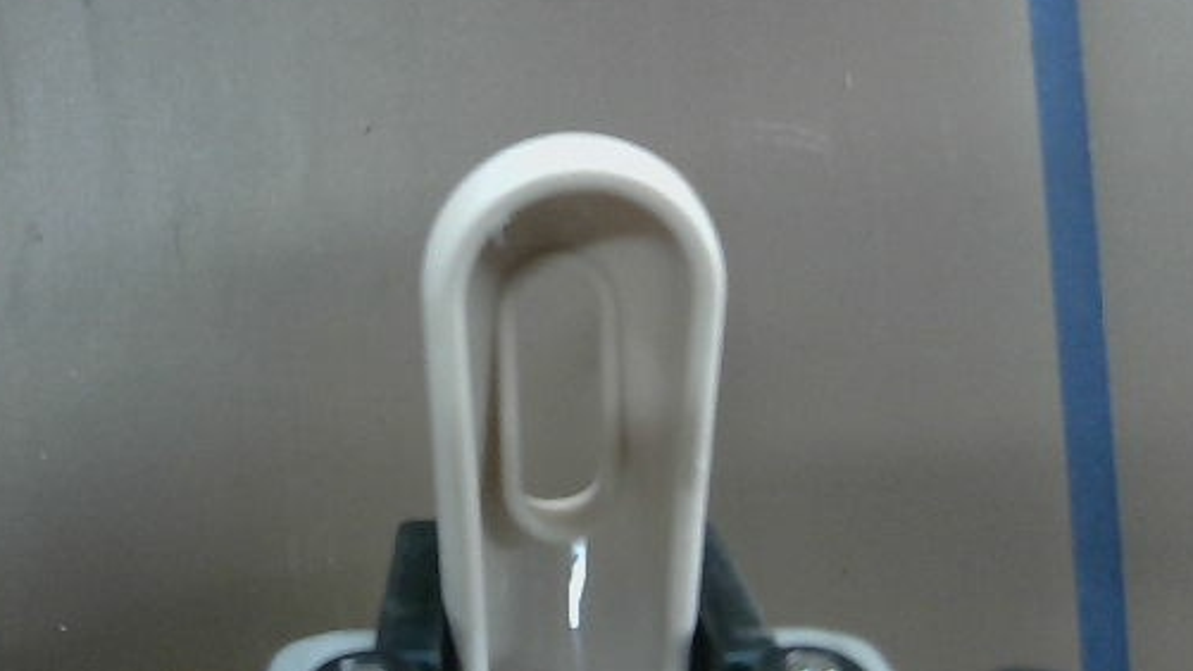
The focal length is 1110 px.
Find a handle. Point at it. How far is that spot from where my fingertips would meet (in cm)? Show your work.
Where the fingertips would meet: pixel (561, 574), depth ≈ 15.9 cm
Handle: pixel (575, 427), depth ≈ 21.9 cm
Ahead = object depth - fingertip depth = 21.9 - 15.9 = 6.0 cm
Right of the fingertips ≈ 0.7 cm
Down from the fingertips ≈ -1.4 cm
Distance = √(ahead² + right² + down²) = √(6.0² + 0.7² + (-1.4)²) = 6.2 cm
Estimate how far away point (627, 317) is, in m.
0.155
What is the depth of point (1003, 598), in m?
0.221
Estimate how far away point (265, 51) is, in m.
0.218
